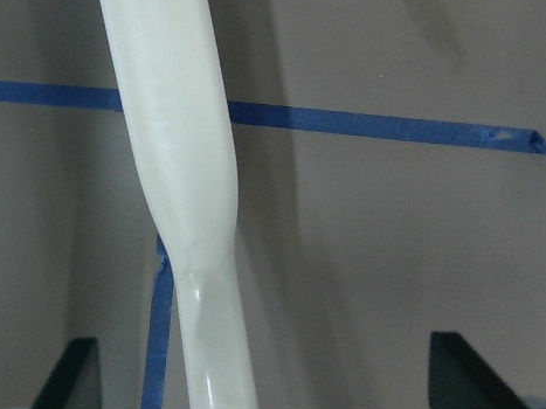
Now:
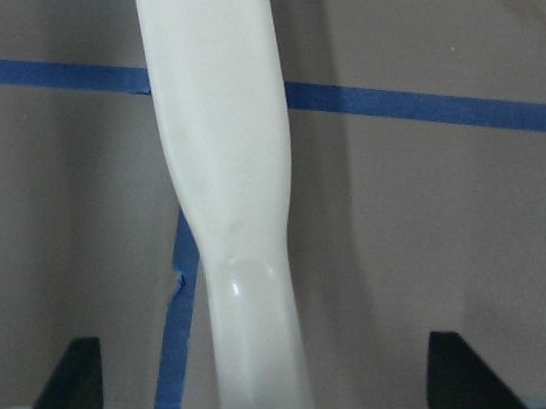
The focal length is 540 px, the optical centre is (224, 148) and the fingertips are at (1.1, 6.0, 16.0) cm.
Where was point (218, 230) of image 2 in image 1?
[181, 246]
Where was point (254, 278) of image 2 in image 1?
[210, 287]
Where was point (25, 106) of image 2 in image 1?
[28, 122]
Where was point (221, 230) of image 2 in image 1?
[184, 246]
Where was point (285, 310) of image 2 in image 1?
[235, 315]
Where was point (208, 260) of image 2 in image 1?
[176, 270]
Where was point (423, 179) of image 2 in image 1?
[356, 184]
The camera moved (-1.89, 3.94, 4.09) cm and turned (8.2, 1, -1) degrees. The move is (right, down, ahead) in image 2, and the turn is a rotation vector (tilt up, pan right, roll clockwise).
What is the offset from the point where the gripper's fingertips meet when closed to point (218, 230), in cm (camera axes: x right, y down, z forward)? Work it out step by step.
Same point in image 1: (181, 246)
Lens distortion: small
Without the rotation = (181, 246) rotated by (-8.2, -1, 1) degrees = (167, 328)
Parallax in y = 328 - 230 = 98 px
Pixels from centre = 328 - 148 = 180 px
Depth = (focal length * move down - pixels from centre * move ahead) / parallax = (540 * 3.94 - 180 * 4.09) / 98 = (2127.6 - 736.2) / 98 = 1391.4 / 98 = 14.2 cm
Right of the camera = (x - centre x) * depth / focal length = (218 - 224) * 14.2 / 540 = -0.2 cm
Down from the camera = (y - centre y) * depth / focal length = (230 - 148) * 14.2 / 540 = 2.2 cm
From the fingertips = (right, down, depth) - fingertips = (-0.2, 2.2, 14.2) - (1.1, 6.0, 16.0) = (-1.3, -3.8, -1.8) cm
If I closed now, would that point be between the fingertips? no
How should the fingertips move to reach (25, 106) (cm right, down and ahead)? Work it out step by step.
Same point in image 1: (28, 122)
Lens distortion: small
Without the rotation = (28, 122) rotated by (-8.2, -1, 1) degrees = (16, 196)
Parallax in y = 196 - 106 = 90 px
Pixels from centre = 196 - 148 = 48 px
Depth = (focal length * move down - pixels from centre * move ahead) / parallax = (540 * 3.94 - 48 * 4.09) / 90 = (2127.6 - 196.32) / 90 = 1931.28 / 90 = 21.5 cm
Right of the camera = (x - centre x) * depth / focal length = (25 - 224) * 21.5 / 540 = -7.9 cm
Down from the camera = (y - centre y) * depth / focal length = (106 - 148) * 21.5 / 540 = -1.7 cm
From the fingertips = (right, down, depth) - fingertips = (-7.9, -1.7, 21.5) - (1.1, 6.0, 16.0) = (-9.0, -7.7, 5.5) cm
If I closed now, would that point be between the fingertips? no
